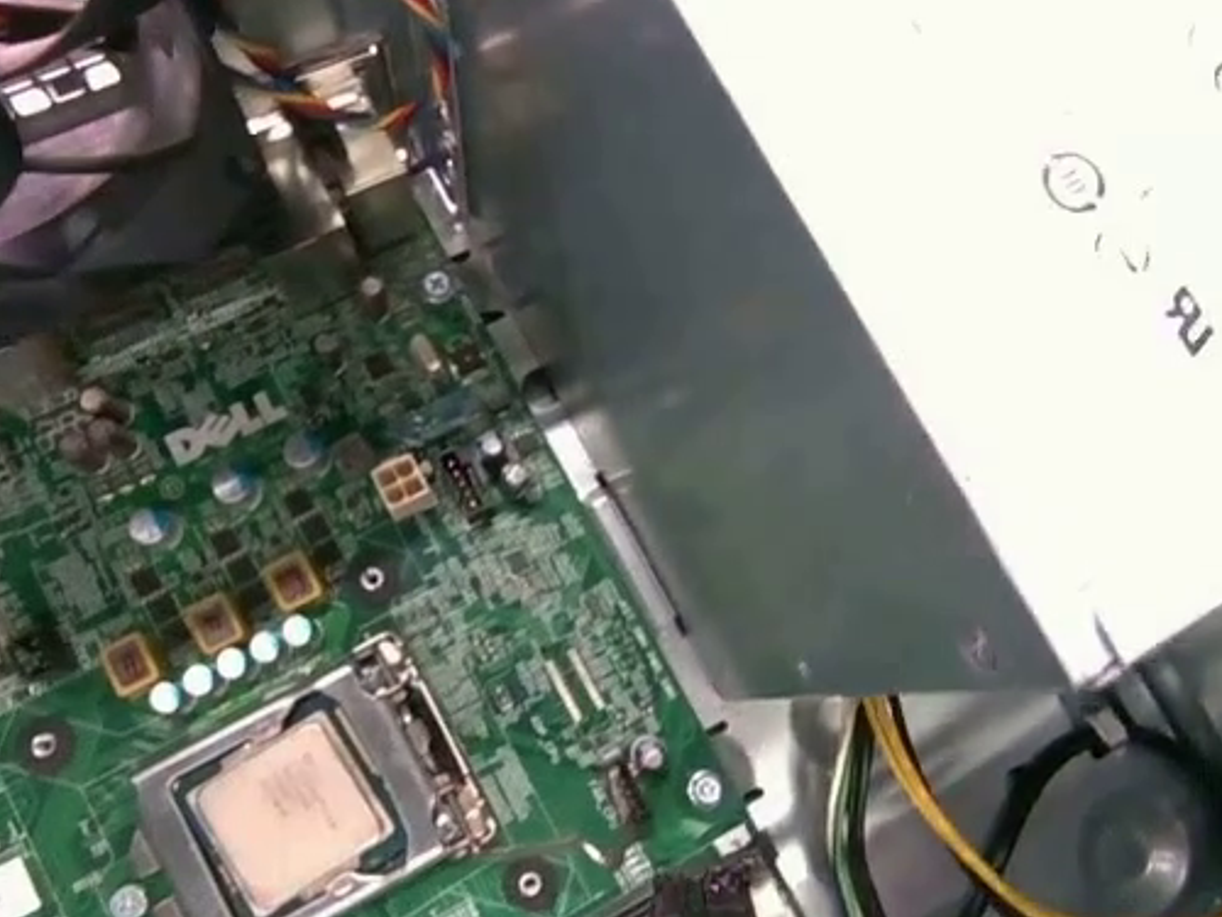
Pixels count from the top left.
If you kept only the pixel columns with index above width / 2, would the small square silver-topped cpu at (292, 817) still be visible?
(1) no
(2) yes
1

If the small square silver-topped cpu at (292, 817) were pushed to the right in the image, would it end up nearer the photo's centre?
(1) yes
(2) no
1

If I add a logo on one half, which half keeps it off the part of the motherboard at (287, 722), right or left?
(1) left
(2) right
2

